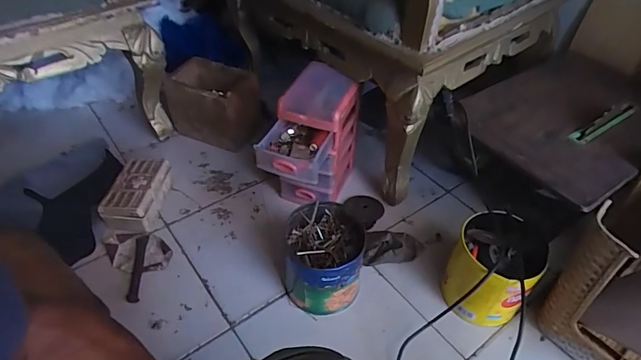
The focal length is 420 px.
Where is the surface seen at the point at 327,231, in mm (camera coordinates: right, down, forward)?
(13, 95, 765)

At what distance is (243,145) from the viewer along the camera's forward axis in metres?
1.05

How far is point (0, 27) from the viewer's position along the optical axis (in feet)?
2.36

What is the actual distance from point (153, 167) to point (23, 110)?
1.684ft

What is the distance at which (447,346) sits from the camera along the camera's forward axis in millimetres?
723

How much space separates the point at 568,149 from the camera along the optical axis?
2.504 feet

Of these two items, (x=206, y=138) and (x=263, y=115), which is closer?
(x=206, y=138)

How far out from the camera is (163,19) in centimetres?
110.8

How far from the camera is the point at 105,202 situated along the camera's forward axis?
2.742 ft

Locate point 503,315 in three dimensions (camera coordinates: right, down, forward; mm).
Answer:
(322, 238, 720)

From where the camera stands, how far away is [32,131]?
1.09 metres

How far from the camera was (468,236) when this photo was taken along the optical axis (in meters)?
0.73

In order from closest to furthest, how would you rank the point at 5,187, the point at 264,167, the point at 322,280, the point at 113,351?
the point at 113,351, the point at 322,280, the point at 264,167, the point at 5,187

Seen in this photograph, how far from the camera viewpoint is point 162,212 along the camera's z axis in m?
0.93

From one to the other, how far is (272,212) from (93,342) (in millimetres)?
610

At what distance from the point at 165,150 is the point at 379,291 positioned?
0.65 metres

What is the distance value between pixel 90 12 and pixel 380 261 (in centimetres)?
73.8

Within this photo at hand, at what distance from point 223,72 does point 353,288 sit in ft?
2.05

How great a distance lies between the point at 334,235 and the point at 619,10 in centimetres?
89.7

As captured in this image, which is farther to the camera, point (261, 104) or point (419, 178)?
point (261, 104)

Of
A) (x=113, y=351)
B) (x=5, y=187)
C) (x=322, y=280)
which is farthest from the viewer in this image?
(x=5, y=187)

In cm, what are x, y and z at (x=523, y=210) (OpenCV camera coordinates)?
(45.3, 6.9, 91.4)

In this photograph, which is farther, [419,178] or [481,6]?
[419,178]
